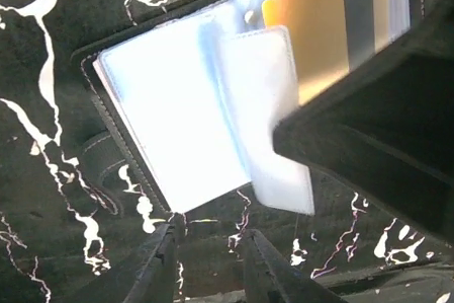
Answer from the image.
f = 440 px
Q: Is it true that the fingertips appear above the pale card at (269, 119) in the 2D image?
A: No.
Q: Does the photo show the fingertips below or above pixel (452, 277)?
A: Above.
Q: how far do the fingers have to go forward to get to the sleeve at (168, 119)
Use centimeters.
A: 7.4 centimetres.
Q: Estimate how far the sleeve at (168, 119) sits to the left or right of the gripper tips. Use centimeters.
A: Left: 1.9 centimetres.
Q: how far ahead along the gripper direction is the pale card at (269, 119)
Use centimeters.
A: 5.7 centimetres.
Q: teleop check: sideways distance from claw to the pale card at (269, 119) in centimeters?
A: Right: 2.5 centimetres.
